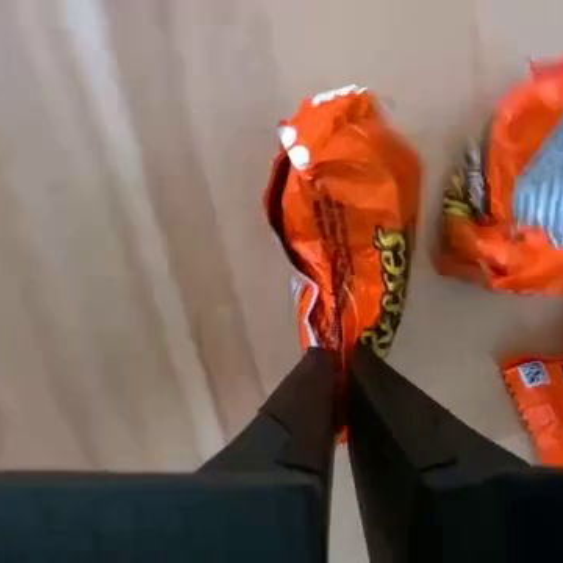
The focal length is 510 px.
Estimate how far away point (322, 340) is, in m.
0.104
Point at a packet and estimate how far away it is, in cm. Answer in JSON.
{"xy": [349, 249], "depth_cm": 10.1}
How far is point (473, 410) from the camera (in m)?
0.140
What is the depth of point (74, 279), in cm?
11.0
